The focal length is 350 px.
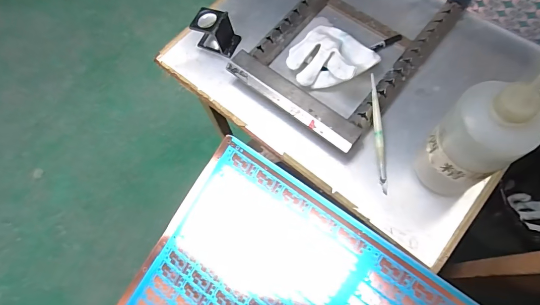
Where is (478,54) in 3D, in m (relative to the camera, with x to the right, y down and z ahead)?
(0.290, -0.136, 0.488)

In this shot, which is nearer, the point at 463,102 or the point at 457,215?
the point at 463,102

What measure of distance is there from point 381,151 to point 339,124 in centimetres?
6.1

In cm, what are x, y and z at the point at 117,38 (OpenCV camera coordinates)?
(-52.0, -38.9, 119.4)

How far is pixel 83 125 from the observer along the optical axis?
1.097 m

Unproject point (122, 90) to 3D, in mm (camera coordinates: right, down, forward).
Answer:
(-487, -203, 1153)

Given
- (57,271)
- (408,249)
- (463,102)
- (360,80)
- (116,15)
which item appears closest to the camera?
(463,102)

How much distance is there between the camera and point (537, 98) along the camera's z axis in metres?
0.268

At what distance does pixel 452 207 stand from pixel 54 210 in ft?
3.148

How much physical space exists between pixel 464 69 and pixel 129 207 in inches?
35.18

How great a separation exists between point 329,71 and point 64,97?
97.3 centimetres

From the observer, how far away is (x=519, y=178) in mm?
832

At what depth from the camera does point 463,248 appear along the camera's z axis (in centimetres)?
68.8

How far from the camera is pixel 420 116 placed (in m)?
0.458

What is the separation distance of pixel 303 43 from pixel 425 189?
0.810 ft

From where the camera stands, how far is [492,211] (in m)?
0.657

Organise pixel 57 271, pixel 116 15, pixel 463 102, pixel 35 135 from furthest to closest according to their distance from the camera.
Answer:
pixel 116 15, pixel 35 135, pixel 57 271, pixel 463 102

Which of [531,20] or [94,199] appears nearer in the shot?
[531,20]

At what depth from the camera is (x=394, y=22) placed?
19.93 inches

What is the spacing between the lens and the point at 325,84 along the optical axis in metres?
0.469

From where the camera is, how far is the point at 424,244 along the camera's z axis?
1.305 ft

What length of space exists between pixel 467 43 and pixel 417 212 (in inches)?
10.18

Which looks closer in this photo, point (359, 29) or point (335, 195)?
point (335, 195)
